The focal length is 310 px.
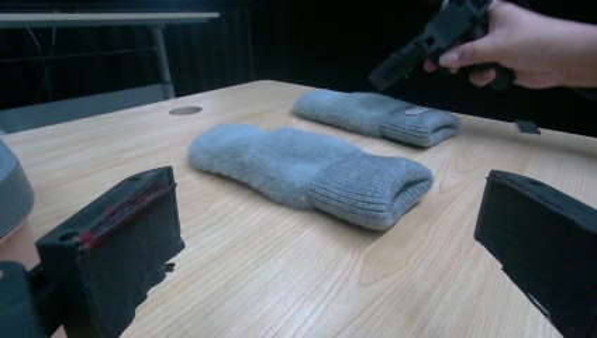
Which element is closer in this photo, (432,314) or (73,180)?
(432,314)

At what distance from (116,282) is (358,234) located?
0.166 meters

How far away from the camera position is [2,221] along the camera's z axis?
0.293 ft

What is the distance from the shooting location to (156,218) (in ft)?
0.263

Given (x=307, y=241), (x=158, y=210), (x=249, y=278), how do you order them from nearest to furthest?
(x=158, y=210) → (x=249, y=278) → (x=307, y=241)

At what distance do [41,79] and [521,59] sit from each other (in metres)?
1.709

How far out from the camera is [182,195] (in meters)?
0.256

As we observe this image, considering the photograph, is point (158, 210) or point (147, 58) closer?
point (158, 210)

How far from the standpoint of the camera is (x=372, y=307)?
155 mm

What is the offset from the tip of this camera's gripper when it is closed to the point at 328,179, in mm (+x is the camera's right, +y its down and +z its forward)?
(12, 0, 108)

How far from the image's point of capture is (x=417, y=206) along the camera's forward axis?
23.7 centimetres

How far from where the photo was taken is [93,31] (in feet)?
4.409

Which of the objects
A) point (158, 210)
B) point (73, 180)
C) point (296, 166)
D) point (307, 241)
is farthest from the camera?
point (73, 180)

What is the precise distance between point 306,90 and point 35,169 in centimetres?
43.7

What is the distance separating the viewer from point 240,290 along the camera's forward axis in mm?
166

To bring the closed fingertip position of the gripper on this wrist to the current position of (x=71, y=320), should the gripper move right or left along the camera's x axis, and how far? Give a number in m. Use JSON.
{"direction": "left", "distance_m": 0.053}

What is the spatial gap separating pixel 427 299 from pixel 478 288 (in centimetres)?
3.1

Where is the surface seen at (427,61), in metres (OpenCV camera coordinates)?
(0.142, -0.119, 0.336)

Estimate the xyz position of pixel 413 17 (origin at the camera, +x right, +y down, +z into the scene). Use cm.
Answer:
(21.3, -28.2, 56.5)

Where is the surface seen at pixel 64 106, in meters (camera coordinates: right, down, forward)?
(-1.071, -0.288, 1.383)

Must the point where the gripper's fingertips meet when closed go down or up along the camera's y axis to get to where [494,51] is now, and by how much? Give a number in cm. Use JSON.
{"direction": "up", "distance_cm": 12.3}

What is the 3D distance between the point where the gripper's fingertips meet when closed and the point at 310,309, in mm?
76

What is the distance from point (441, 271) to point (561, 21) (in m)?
0.270

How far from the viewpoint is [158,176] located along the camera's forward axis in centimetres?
8.2

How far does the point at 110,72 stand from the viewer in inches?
56.53

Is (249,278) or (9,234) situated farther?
(249,278)

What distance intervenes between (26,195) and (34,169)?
0.865ft
